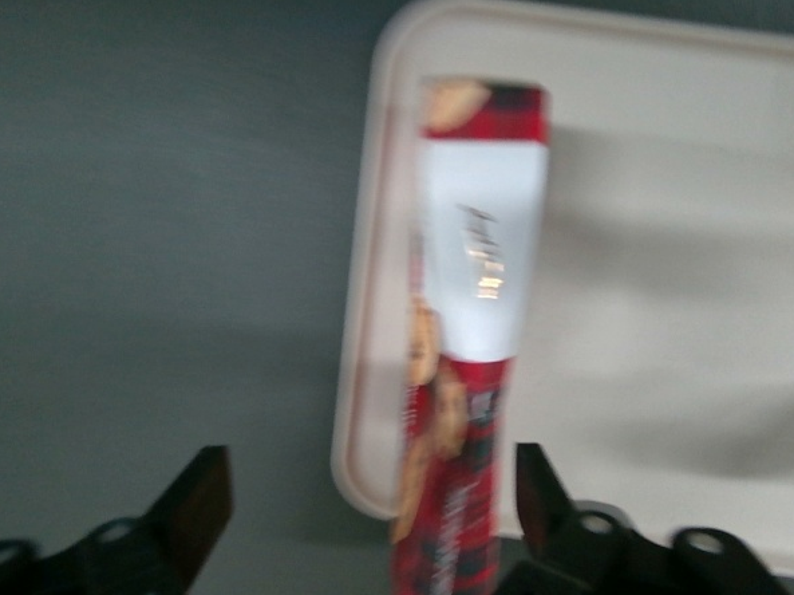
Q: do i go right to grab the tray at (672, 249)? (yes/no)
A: Yes.
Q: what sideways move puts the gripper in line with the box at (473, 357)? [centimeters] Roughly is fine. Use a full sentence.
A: I need to move sideways to line up with the box at (473, 357), and the move is 3 cm to the right.
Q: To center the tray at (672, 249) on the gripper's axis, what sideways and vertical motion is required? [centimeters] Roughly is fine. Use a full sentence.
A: To line the gripper up with the tray at (672, 249) in its own frame, it should move 15 cm to the right and 5 cm up.
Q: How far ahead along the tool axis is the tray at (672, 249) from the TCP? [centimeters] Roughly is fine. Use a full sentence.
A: The fingertips would draw even with the tray at (672, 249) after a forward move of 11 cm.
